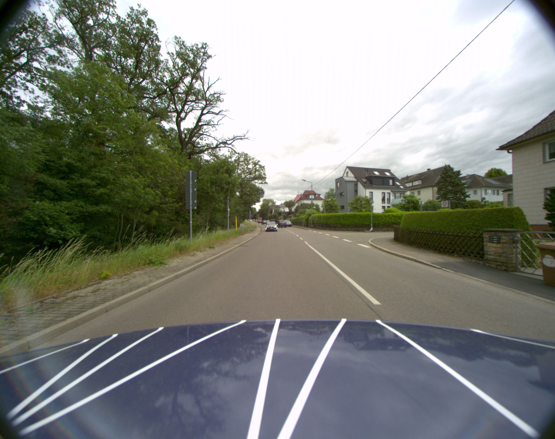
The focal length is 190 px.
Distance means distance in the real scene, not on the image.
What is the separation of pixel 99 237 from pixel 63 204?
2.33 m

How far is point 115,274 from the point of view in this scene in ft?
18.1

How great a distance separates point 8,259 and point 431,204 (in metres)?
49.3

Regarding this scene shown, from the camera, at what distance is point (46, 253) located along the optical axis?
28.6ft

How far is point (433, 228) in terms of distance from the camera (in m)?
9.08

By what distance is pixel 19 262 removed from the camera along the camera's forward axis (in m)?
8.13

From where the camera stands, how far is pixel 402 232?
10888 mm

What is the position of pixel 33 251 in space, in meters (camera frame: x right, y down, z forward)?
(-11.22, 1.37, 8.93)

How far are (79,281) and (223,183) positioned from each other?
16.4m

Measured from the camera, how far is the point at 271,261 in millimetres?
8124

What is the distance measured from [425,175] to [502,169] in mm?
44146

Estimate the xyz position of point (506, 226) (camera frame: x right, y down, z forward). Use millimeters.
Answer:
(6997, 145, 5988)

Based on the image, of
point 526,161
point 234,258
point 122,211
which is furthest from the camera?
point 526,161

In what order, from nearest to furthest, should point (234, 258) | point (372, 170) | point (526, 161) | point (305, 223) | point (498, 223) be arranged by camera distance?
point (498, 223) → point (234, 258) → point (526, 161) → point (305, 223) → point (372, 170)

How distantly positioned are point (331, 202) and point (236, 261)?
2635cm

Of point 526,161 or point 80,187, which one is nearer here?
point 80,187

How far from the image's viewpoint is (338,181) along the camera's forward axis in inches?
1719

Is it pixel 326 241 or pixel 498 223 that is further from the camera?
pixel 326 241

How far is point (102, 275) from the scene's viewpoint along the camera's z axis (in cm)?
530

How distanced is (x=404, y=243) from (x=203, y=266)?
1028 cm

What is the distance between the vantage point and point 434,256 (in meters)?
7.84

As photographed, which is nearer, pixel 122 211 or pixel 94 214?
pixel 94 214

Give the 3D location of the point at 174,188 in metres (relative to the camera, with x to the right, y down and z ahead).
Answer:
(-8.23, -2.60, 15.46)
